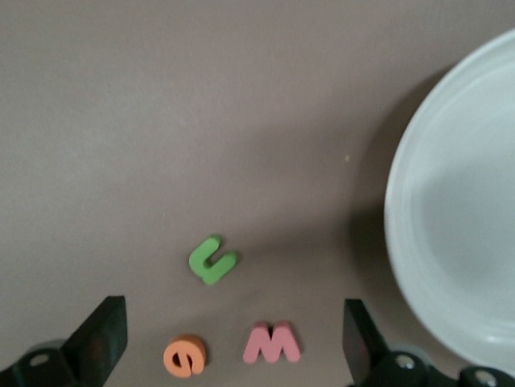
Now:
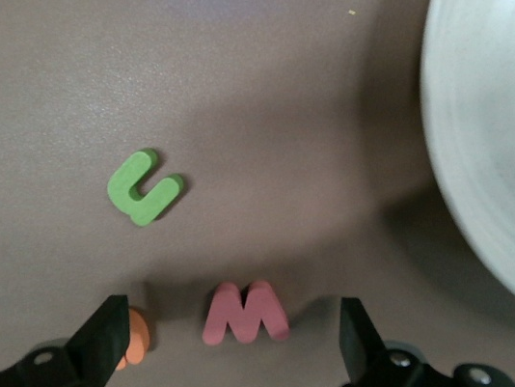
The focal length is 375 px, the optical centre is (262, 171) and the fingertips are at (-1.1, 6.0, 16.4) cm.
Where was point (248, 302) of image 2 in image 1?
[274, 335]
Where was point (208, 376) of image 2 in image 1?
[244, 384]
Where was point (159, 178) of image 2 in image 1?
[222, 254]
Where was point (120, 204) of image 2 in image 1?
[196, 270]
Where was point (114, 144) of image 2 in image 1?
[194, 231]
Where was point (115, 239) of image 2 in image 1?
[190, 293]
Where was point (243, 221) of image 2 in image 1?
[274, 283]
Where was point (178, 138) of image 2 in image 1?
[235, 229]
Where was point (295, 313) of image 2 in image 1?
[305, 344]
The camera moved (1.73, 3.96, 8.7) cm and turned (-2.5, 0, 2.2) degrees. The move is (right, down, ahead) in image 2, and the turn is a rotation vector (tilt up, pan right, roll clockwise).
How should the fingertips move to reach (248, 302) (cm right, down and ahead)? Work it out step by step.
Same point in image 1: (274, 335)
Lens distortion: small
Corrected for the turn = (274, 335) rotated by (2.5, 0, -2.2) degrees = (280, 315)
Shift in x = 280 − 248 = 32 px
Pixels from centre = 280 − 262 = 18 px
Depth = (focal length × move right − pixels from centre × move ahead) ÷ shift = (375 × 1.73 − 18 × 8.7) ÷ 32 = (648.75 − 156.6) ÷ 32 = 492.15 ÷ 32 = 15.4 cm
Right of the camera = (x − centre x) × depth ÷ focal length = (248 − 262) × 15.4 ÷ 375 = -0.6 cm
Down from the camera = (y − centre y) × depth ÷ focal length = (302 − 171) × 15.4 ÷ 375 = 5.4 cm
From the fingertips = (right, down, depth) − fingertips = (-0.6, 5.4, 15.4) − (-1.1, 6.0, 16.4) = (0.5, -0.6, -1.0) cm
Between the fingers? yes
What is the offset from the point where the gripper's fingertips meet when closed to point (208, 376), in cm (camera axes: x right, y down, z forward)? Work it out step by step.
Same point in image 1: (244, 384)
Lens distortion: small
Corrected for the turn = (244, 384) rotated by (2.5, 0, -2.2) degrees = (252, 363)
Shift in x = 252 − 208 = 44 px
Pixels from centre = 252 − 262 = -10 px
Depth = (focal length × move right − pixels from centre × move ahead) ÷ shift = (375 × 1.73 − (-10) × 8.7) ÷ 44 = (648.75 − (-87)) ÷ 44 = 735.75 ÷ 44 = 16.7 cm
Right of the camera ≈ -2.4 cm
Down from the camera ≈ 9.3 cm
From the fingertips = (right, down, depth) − fingertips = (-2.4, 9.3, 16.7) − (-1.1, 6.0, 16.4) = (-1.3, 3.3, 0.3) cm
Between the fingers? no
